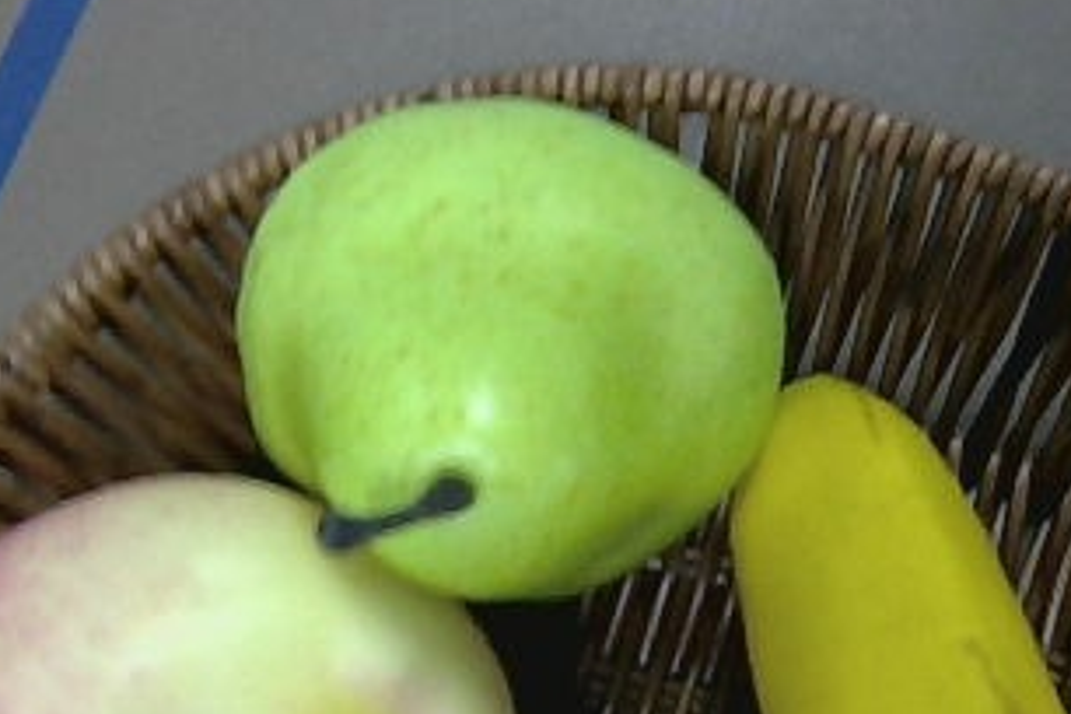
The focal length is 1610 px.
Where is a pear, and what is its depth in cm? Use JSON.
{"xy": [505, 330], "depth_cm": 19.6}
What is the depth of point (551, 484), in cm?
19.3
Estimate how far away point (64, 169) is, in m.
0.284
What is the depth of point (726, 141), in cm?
25.1
